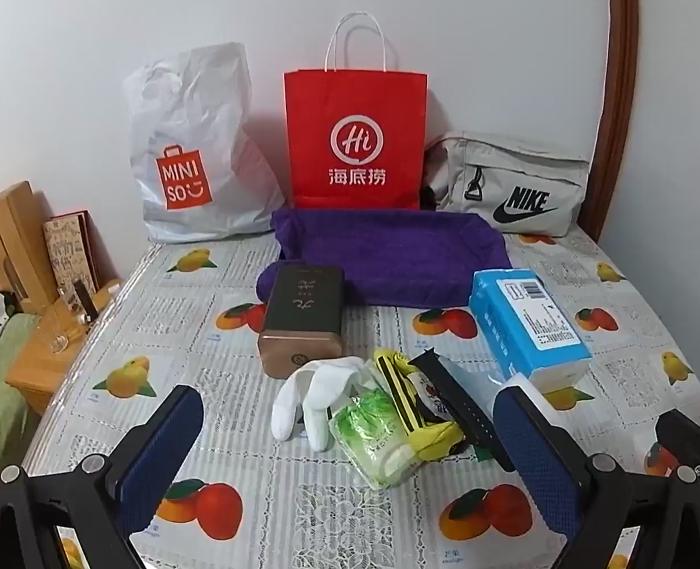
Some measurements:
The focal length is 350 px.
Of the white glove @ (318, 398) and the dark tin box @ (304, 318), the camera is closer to the white glove.
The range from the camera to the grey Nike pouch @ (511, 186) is 56.6 centimetres.
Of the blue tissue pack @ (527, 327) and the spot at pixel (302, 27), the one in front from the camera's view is the blue tissue pack @ (527, 327).
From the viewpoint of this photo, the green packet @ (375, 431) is 26.5 centimetres away.
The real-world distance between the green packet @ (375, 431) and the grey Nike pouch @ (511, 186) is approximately 50.4 centimetres.
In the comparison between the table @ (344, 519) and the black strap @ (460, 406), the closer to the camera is the table.
